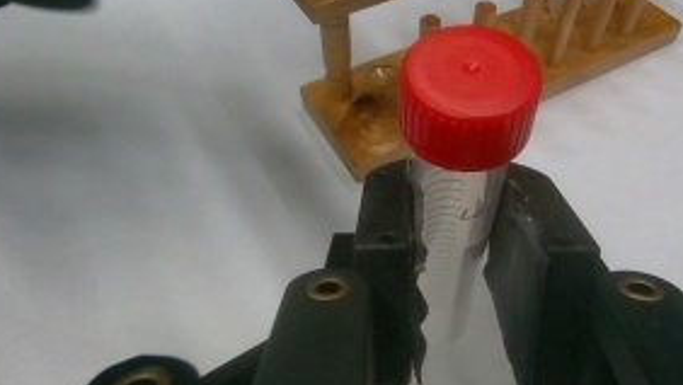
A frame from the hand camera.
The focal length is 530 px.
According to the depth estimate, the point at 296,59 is 13 in from the camera.
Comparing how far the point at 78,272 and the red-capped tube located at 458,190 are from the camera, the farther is the point at 78,272.
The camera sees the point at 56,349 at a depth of 9 in.
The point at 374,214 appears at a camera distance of 3 in.
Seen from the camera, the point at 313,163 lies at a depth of 11 in.
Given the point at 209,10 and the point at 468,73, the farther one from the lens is the point at 209,10.
